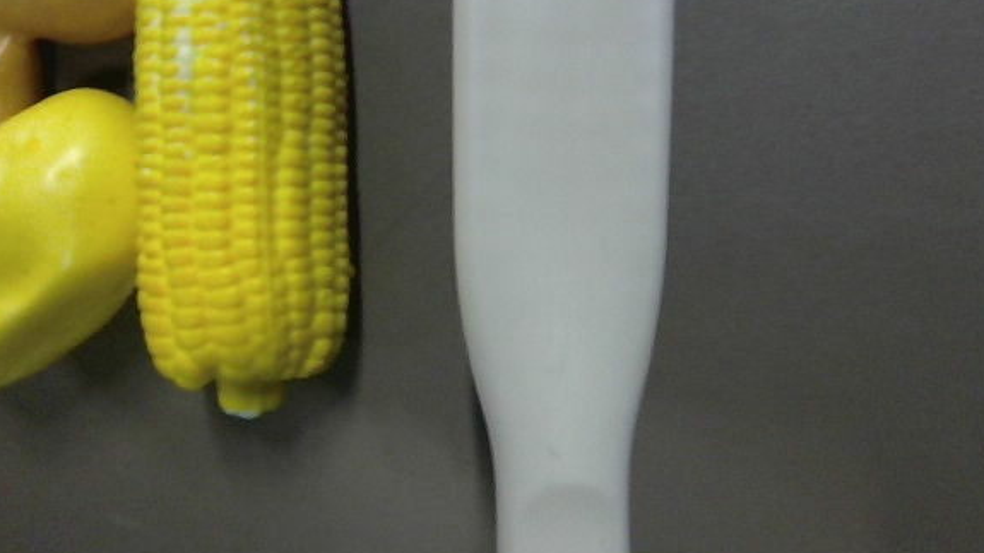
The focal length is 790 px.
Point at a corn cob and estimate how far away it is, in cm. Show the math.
Position in the image: (243, 269)
Opposite edges: (138, 114), (345, 112)
Size in the image = √((345 − 138)² + (114 − 112)²) = 207 px
True size ≈ 4.8 cm
Distance from the camera = focal length × true size ÷ size in the image = 790 × 4.8 ÷ 207 = 18.3 cm
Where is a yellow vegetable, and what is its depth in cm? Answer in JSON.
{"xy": [38, 196], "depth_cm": 18.8}
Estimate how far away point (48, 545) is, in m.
0.25
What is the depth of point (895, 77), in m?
0.18
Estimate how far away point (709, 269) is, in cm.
19.8
